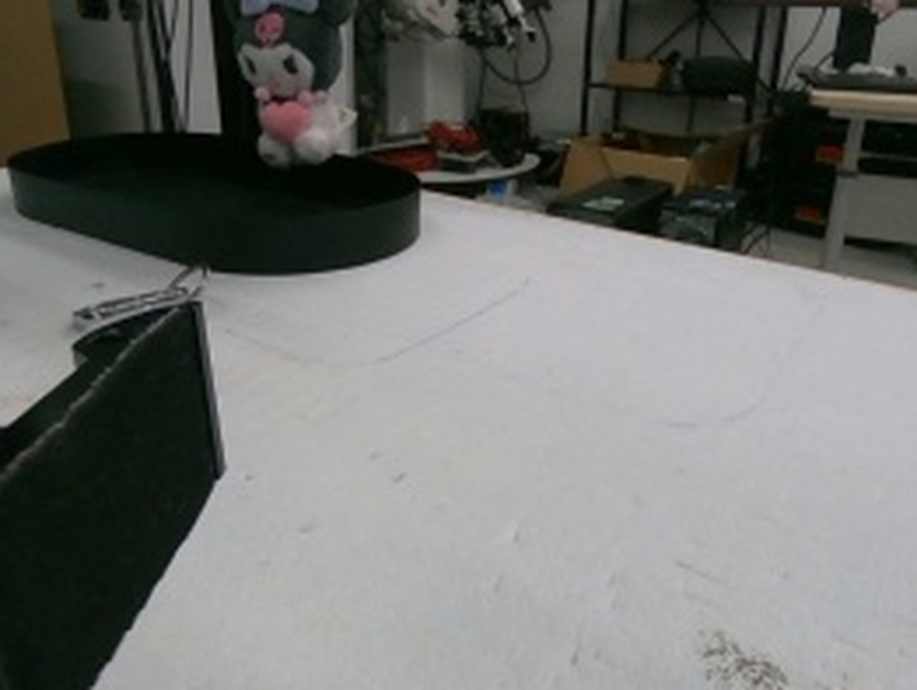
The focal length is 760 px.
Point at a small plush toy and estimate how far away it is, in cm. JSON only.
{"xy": [288, 12], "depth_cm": 44.4}
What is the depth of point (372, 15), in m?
2.776
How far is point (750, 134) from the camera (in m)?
2.629
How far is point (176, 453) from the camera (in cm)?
8.3
